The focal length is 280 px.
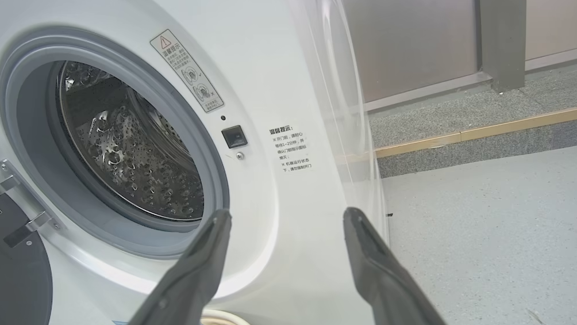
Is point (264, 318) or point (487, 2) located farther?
point (487, 2)

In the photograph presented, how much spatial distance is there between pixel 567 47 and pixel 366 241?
1.346 meters

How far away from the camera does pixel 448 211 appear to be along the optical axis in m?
0.752

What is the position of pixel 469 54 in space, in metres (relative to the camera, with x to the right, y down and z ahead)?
(0.662, -0.393, 1.040)

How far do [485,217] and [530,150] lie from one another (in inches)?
12.91

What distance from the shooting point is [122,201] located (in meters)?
0.507

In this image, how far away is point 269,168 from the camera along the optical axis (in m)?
0.289

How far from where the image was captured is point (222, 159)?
31.9 cm

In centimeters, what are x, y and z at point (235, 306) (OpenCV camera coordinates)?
(-8.5, 23.0, 43.6)

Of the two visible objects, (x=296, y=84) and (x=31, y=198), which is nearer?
(x=296, y=84)

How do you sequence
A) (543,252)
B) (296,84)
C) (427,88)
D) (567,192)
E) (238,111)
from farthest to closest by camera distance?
(427,88)
(567,192)
(543,252)
(238,111)
(296,84)

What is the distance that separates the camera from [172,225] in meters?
0.487

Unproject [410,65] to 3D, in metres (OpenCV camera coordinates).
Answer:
(0.462, -0.367, 1.089)

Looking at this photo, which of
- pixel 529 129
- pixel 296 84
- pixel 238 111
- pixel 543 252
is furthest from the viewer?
pixel 529 129

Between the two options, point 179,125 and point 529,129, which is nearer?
point 179,125

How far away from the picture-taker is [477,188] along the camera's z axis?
0.791 meters

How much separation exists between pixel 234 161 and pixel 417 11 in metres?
1.000

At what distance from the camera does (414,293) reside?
6.7 cm

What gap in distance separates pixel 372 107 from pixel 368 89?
0.072 m

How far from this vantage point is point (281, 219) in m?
0.316

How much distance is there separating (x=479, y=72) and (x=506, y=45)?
0.148 m

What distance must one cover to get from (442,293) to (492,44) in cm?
87.2

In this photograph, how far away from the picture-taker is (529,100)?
877 millimetres
